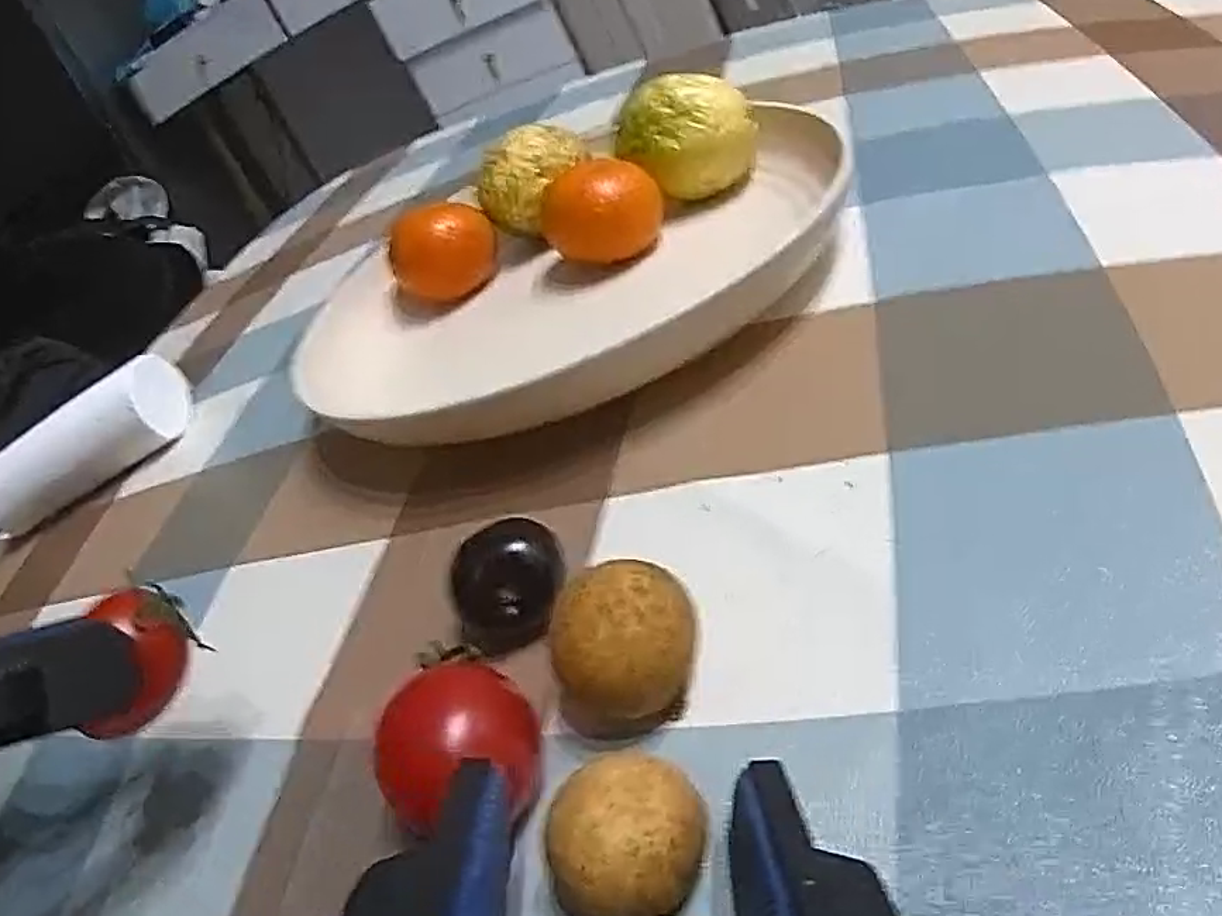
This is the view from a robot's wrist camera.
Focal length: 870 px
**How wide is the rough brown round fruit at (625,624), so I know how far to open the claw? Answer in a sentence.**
From the image, the width of the rough brown round fruit at (625,624) is estimated at 2.5 cm.

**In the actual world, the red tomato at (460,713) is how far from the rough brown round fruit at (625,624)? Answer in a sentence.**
The straight-line distance between the red tomato at (460,713) and the rough brown round fruit at (625,624) is 3.1 cm.

